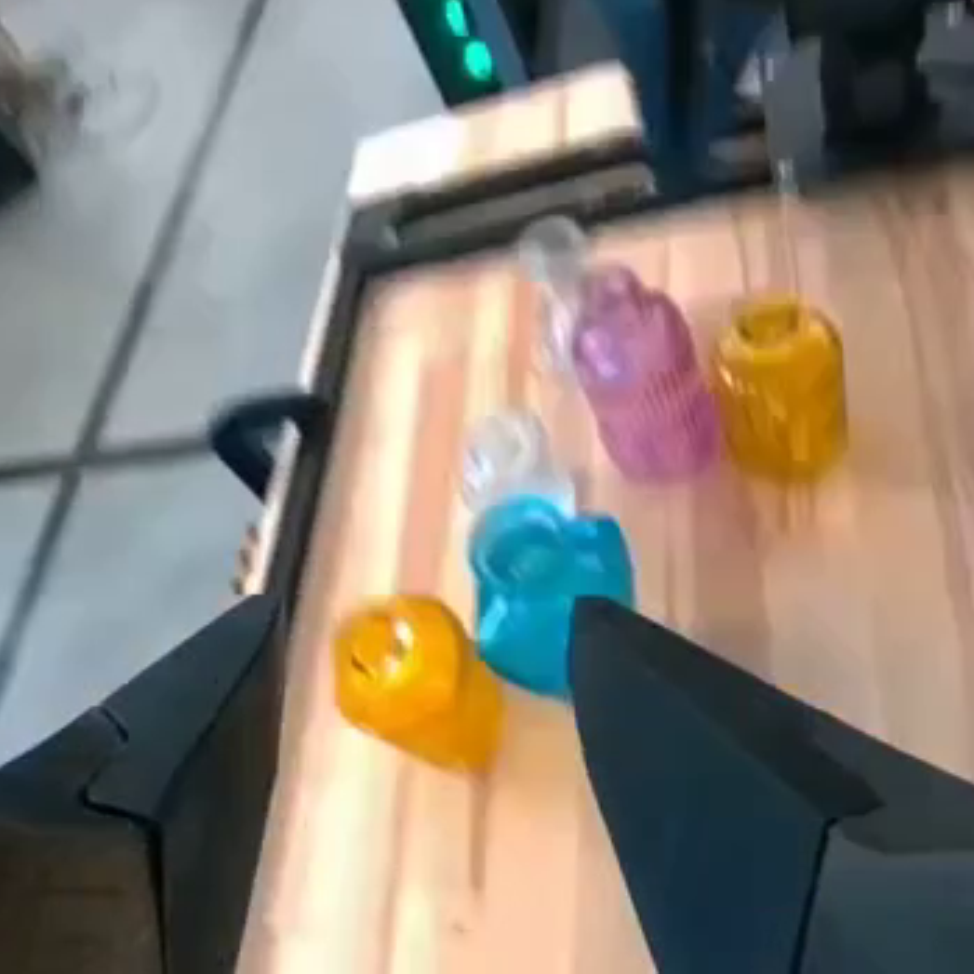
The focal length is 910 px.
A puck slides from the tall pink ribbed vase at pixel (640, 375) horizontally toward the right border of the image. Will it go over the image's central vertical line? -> No.
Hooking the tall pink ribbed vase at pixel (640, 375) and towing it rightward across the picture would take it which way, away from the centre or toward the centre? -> Away from the centre.
